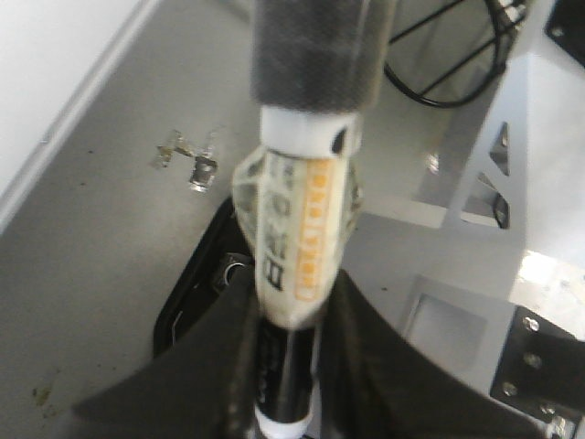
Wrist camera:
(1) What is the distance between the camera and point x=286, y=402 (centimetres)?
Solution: about 10.8 cm
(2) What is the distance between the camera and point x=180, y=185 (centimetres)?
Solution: about 100.0 cm
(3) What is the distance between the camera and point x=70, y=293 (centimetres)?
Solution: about 88.8 cm
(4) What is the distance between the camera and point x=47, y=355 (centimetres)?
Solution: about 86.1 cm
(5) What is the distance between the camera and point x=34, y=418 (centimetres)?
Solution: about 84.3 cm
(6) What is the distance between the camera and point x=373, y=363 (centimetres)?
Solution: about 7.5 cm
